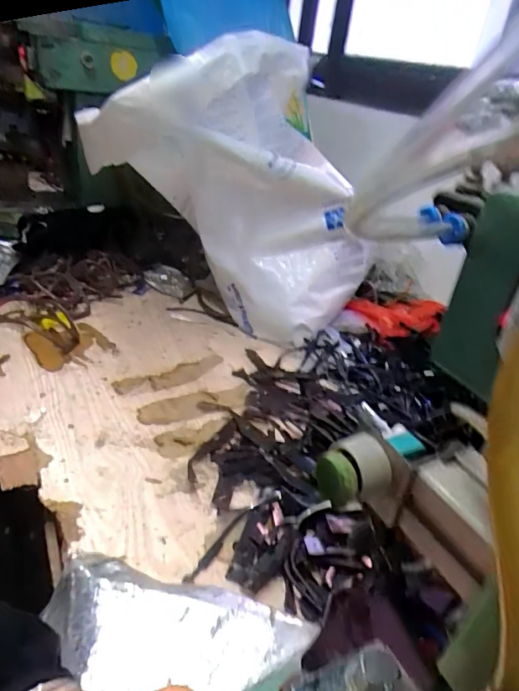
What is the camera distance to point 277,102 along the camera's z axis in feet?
2.444

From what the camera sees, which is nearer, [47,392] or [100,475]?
[100,475]

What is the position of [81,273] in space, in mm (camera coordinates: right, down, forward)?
(-355, -143, 965)

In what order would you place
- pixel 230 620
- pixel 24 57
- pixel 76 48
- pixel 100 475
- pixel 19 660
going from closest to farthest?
pixel 19 660
pixel 230 620
pixel 100 475
pixel 76 48
pixel 24 57

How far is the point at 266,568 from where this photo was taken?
0.494m

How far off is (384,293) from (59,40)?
2.589 ft

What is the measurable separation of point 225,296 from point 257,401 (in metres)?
0.277

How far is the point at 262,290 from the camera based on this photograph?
2.841 ft

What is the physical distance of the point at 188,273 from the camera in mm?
1029

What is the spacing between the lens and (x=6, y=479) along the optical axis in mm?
556

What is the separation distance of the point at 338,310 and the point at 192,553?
535 millimetres

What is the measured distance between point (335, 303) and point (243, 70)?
1.341ft

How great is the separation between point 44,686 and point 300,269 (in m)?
0.701

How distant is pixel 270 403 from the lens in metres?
0.726

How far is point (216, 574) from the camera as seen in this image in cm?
48.8

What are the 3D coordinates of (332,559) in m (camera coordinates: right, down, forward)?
(0.076, 0.222, 0.501)

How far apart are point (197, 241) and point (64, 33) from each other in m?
0.463

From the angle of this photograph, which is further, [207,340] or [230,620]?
[207,340]

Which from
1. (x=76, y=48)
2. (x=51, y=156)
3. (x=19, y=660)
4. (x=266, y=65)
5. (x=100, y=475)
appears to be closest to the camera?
(x=19, y=660)

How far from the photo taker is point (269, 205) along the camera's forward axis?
85.0cm

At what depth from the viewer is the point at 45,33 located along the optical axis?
0.858 m

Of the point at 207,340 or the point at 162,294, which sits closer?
the point at 207,340

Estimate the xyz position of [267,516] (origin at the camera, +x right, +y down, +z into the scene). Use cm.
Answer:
(0.9, 19.5, 55.1)
